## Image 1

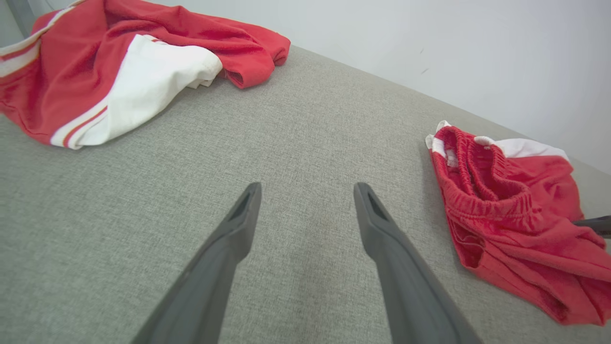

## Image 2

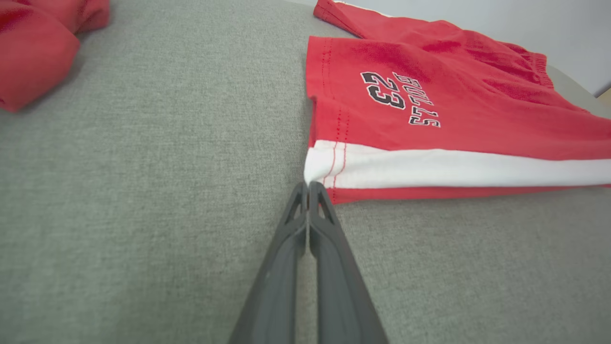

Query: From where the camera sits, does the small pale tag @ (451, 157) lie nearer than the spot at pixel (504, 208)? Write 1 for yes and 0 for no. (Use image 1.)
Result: 0
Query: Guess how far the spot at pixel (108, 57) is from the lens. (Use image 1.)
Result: Approximately 18 centimetres.
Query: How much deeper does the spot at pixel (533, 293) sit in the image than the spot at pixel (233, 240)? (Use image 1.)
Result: Close to 8 centimetres.
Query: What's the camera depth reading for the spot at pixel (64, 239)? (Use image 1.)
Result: I'd estimate 12 centimetres.
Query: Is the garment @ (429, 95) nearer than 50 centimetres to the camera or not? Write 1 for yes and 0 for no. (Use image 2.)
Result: 1
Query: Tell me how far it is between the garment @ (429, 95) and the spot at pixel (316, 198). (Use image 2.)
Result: Approximately 15 centimetres.
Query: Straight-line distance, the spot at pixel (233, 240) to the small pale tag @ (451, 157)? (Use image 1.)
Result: Looks like 21 centimetres.
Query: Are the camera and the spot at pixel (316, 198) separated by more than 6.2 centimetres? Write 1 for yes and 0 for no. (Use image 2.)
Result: 1
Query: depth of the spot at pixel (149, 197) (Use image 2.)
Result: I'd say 10 centimetres.
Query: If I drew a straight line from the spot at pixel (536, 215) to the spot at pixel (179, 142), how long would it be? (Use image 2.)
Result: 23 centimetres or so.
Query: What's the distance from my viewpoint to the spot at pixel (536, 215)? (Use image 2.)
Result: Depth: 15 centimetres.
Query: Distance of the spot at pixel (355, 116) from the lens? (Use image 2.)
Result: Maybe 14 centimetres.
